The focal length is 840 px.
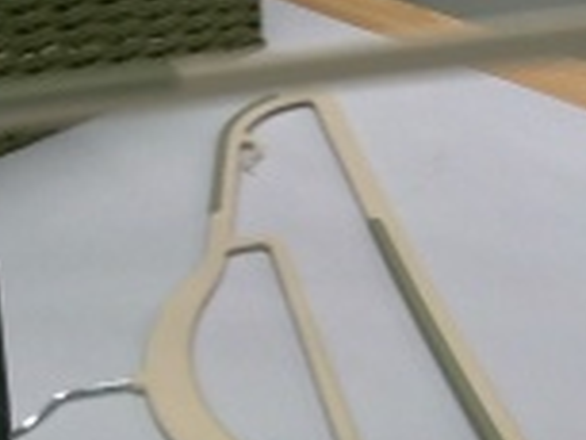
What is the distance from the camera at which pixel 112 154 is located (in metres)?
0.458

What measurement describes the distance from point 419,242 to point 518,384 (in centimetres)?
9.2

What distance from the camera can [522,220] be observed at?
39.7cm

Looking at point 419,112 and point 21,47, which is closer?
point 21,47

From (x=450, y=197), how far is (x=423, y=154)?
0.131 ft

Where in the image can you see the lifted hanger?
[124,86]

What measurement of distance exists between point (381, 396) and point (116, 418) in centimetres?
9.9

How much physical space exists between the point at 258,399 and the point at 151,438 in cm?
4.2

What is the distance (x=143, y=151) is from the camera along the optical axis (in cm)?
46.2

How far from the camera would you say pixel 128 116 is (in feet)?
1.627

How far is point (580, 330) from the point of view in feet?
1.100

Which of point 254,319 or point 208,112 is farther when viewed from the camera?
point 208,112

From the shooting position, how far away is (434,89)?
506 mm

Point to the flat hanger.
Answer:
(296, 403)

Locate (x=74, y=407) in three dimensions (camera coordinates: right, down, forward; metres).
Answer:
(-0.083, 0.071, 0.311)

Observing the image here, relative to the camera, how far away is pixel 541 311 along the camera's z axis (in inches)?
13.61

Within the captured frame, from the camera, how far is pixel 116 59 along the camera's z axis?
48.8cm

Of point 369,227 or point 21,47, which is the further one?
point 21,47

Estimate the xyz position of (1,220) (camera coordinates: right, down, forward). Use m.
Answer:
(-0.146, 0.000, 0.412)
